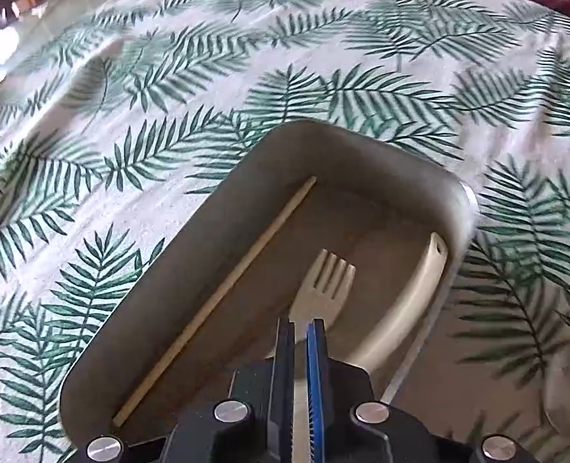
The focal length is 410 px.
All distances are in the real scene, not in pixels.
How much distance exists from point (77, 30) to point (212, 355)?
52.0cm

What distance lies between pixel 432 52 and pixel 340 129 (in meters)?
0.20

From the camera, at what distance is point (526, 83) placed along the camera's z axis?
312mm

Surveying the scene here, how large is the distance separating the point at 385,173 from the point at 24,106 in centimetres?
41.0

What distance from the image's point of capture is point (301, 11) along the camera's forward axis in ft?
1.35

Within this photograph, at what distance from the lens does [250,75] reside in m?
0.35

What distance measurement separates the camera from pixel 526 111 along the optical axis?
289 mm

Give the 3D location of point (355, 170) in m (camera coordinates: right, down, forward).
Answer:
(0.041, -0.036, 0.233)

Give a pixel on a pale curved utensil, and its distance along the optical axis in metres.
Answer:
(410, 308), 0.207 metres

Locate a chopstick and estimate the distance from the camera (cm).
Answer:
[214,302], 22.4 cm

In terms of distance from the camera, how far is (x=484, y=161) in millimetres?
265

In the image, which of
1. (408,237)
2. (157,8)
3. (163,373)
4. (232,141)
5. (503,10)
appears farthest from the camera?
(157,8)

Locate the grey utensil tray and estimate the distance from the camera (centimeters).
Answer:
(196, 263), 21.0 centimeters

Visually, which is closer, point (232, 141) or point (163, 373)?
point (163, 373)

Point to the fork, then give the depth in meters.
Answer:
[326,283], 0.217 meters

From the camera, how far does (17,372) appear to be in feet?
0.70

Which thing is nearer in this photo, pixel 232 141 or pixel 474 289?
pixel 474 289

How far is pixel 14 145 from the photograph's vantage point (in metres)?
0.33

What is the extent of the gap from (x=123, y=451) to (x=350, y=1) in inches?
19.01

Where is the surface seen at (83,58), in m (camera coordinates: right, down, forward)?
(-0.249, -0.211, 0.421)

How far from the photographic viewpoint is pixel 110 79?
38.2cm
